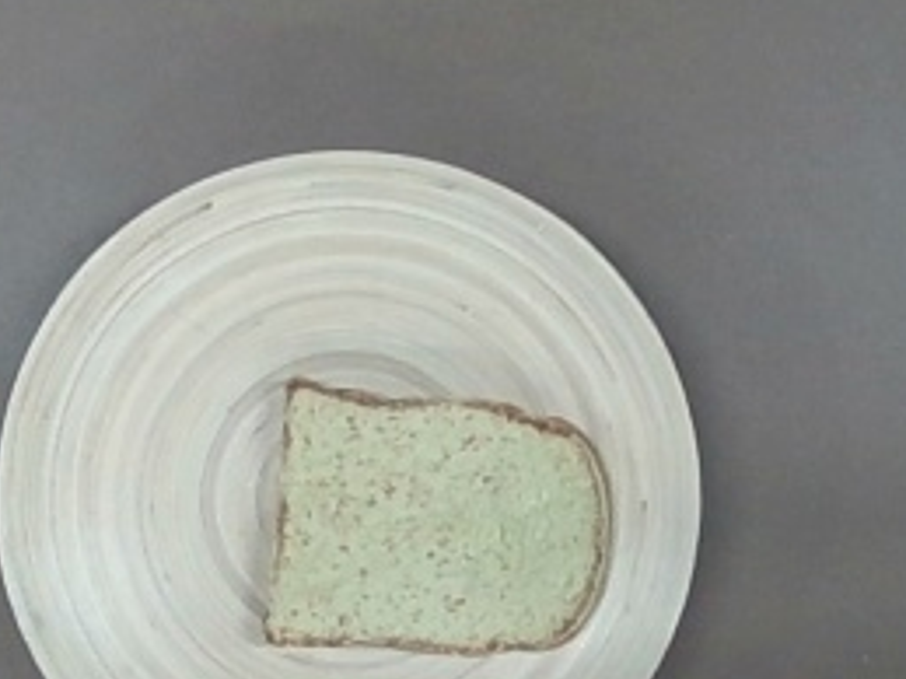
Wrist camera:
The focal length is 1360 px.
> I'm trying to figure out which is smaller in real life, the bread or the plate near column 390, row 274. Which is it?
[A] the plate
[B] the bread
B
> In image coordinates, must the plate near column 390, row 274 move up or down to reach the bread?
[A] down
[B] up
A
